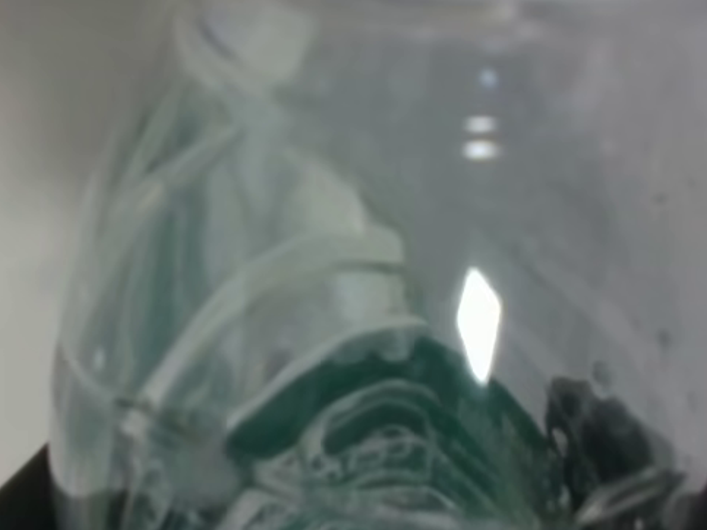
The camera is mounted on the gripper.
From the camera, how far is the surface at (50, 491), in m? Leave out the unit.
0.10
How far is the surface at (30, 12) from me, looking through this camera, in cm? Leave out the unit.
22
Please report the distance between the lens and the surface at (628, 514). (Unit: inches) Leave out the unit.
4
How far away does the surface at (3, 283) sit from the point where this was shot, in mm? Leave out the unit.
213
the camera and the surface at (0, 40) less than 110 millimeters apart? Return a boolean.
false
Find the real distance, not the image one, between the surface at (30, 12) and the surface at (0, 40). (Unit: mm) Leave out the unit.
10
